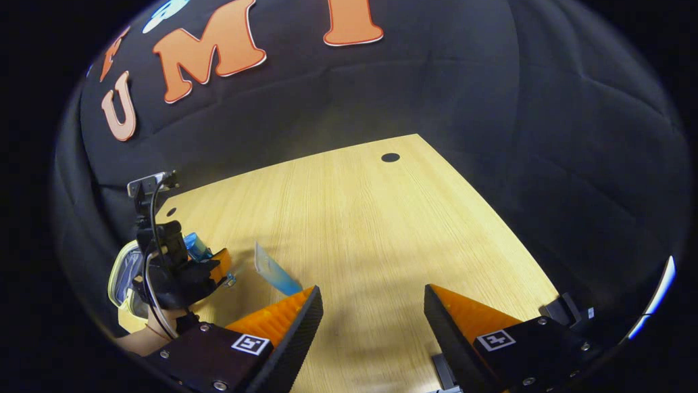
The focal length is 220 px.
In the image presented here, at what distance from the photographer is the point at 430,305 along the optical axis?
124 mm

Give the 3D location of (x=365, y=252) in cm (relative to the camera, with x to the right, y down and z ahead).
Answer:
(2.8, 11.1, 36.5)

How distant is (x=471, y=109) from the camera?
1.990 feet

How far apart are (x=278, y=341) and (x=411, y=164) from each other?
550 mm

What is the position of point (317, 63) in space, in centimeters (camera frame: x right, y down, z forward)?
(-9.3, -39.9, 47.5)

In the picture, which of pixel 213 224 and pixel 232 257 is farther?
pixel 213 224

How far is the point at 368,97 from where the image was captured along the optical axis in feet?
1.888

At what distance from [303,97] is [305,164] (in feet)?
0.762

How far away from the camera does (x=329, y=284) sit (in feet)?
1.066

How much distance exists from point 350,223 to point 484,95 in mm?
617

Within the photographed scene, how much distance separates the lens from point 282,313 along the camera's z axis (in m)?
0.108

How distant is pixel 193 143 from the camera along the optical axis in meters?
0.566

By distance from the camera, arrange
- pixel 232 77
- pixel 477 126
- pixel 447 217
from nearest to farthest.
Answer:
1. pixel 447 217
2. pixel 232 77
3. pixel 477 126

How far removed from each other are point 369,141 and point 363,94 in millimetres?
185

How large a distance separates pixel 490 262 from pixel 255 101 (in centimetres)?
69.9

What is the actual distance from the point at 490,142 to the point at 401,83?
0.371 metres

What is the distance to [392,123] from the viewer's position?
2.152 ft

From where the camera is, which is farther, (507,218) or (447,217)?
(507,218)

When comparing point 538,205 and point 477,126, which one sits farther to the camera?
point 477,126

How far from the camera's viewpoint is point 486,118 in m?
0.565

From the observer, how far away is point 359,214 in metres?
0.444

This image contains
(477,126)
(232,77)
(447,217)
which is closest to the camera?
(447,217)

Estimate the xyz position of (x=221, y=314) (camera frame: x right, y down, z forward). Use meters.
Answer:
(-0.240, 0.243, 0.292)
